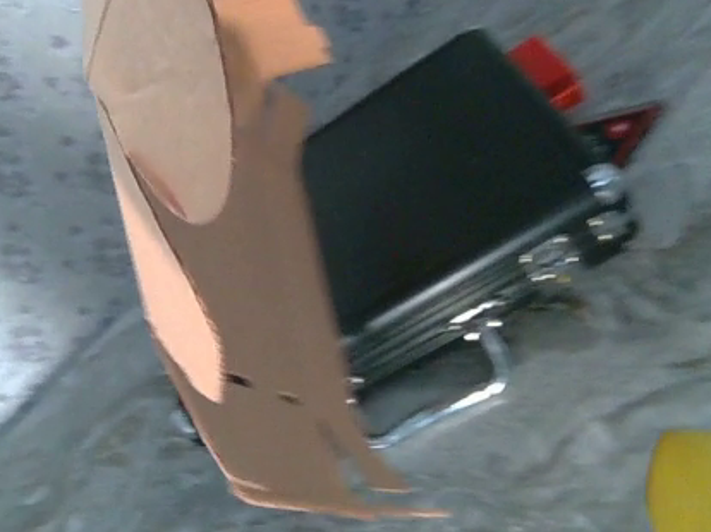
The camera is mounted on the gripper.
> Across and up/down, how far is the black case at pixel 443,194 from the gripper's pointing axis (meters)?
The in-plane displacement from the gripper axis to the black case at pixel 443,194 amounts to 0.083 m to the right and 0.088 m down.
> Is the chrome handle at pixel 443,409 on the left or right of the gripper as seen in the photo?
Easy: right.
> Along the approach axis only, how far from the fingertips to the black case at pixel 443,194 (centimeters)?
Around 30.2 cm forward.
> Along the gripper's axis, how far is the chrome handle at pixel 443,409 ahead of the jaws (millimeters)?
Something like 230 mm.
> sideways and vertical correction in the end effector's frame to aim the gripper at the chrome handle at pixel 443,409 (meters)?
Move the gripper 0.079 m to the right and 0.189 m down.
